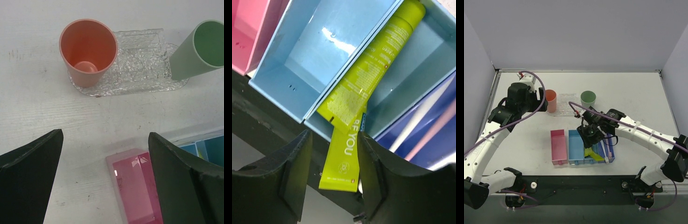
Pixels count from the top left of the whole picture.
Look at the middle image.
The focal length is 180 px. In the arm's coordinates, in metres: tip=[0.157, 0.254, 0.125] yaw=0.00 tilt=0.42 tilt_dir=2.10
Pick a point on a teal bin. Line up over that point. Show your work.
Teal bin: pixel (432, 51)
Spot straight below the gripper: (346, 103)
Offset right in the image ≈ 0.089 m
Offset up in the image ≈ 0.048 m
Image right, in the arm's axes = (cos(yaw), sin(yaw)) = (cos(0.00), sin(0.00)) = (1.000, 0.000)
Image up, in the arm's axes = (-sin(yaw), cos(yaw)) = (0.000, 1.000)
Move = offset right × image right + offset up × image up = 0.089 × (1.000, 0.000) + 0.048 × (0.000, 1.000) = (0.089, 0.048) m
Goal = tip + move = (0.157, 0.254) + (0.089, 0.048) = (0.246, 0.302) m
Distance to move = √(0.089² + 0.048²) = 0.101 m
Lined up already (within 0.02 m)? 0.101 ≥ 0.02, so no
